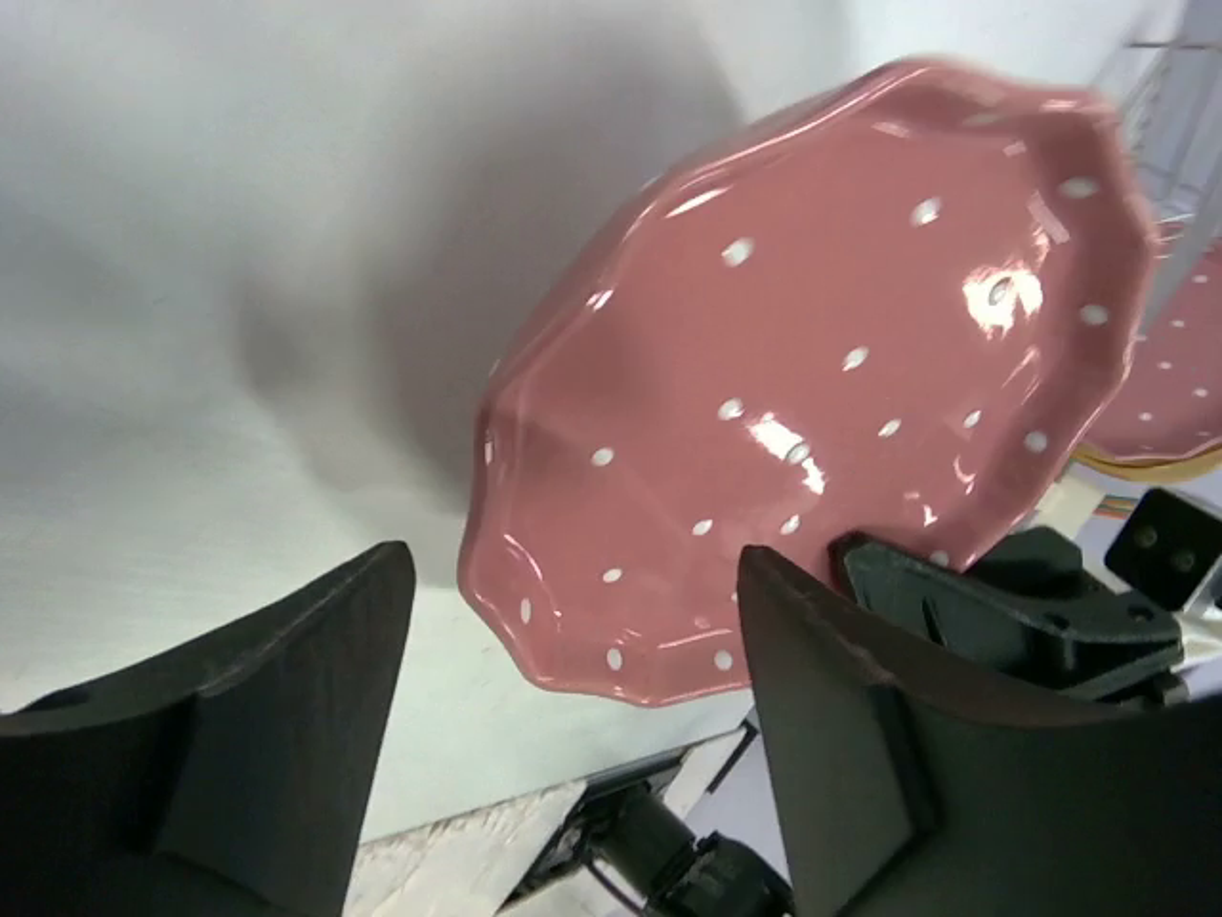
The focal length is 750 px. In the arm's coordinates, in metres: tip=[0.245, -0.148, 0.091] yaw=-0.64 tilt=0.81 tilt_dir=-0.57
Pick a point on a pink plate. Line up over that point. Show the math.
Pink plate: at (860, 319)
Going straight down, the gripper lands at: (506, 498)
Gap right in the picture ≈ 0.087 m
Gap up in the picture ≈ 0.016 m
Picture right, in the arm's axes = (cos(yaw), sin(yaw)) = (cos(-0.64), sin(-0.64)) = (0.802, -0.597)
Picture up, in the arm's axes = (-sin(yaw), cos(yaw)) = (0.597, 0.802)
Move = gap right × picture right + gap up × picture up = 0.087 × (0.802, -0.597) + 0.016 × (0.597, 0.802) = (0.079, -0.039) m
Target = tip + move = (0.245, -0.148) + (0.079, -0.039) = (0.324, -0.187) m
Distance to move = √(0.079² + (-0.039)²) = 0.088 m
Lined up to begin with (within 0.02 m)? 0.088 ≥ 0.02, so no
